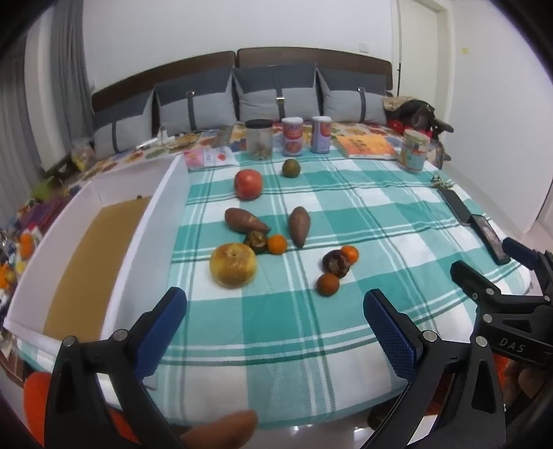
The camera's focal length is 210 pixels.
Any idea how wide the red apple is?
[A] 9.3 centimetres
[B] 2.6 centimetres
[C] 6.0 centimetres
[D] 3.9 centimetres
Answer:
[C] 6.0 centimetres
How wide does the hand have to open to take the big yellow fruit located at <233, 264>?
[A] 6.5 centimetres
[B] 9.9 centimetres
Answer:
[A] 6.5 centimetres
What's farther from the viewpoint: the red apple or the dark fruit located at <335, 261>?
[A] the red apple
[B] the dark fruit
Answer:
[A] the red apple
